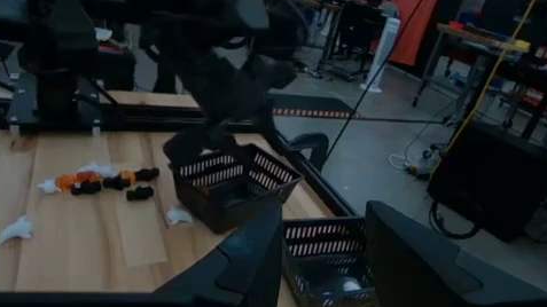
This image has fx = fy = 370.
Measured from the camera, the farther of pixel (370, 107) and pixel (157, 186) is pixel (370, 107).
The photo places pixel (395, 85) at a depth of 16.0 ft.
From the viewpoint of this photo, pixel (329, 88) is 13.5 ft away.
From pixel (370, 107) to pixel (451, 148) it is 5.4 ft.
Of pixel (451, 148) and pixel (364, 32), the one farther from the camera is pixel (364, 32).
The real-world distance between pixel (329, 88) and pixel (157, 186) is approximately 12.3 ft.
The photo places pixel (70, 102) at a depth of 1.9 ft.
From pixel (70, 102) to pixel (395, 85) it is 15.7 ft.
